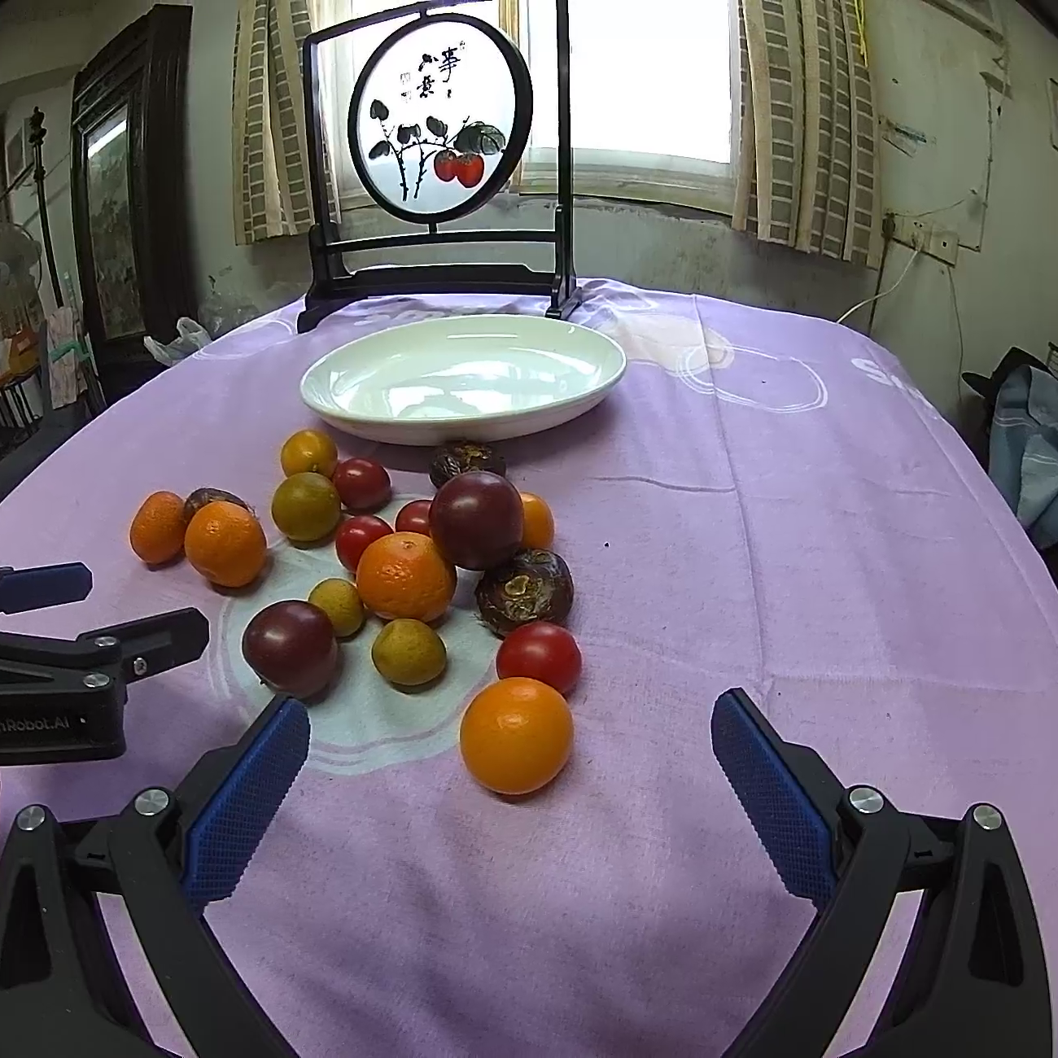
the small orange seen at column 517, row 729 physical width	3.6 cm.
nearer to lens (the small orange seen at column 517, row 729 / the white oval plate seen at column 453, row 376)	The small orange.
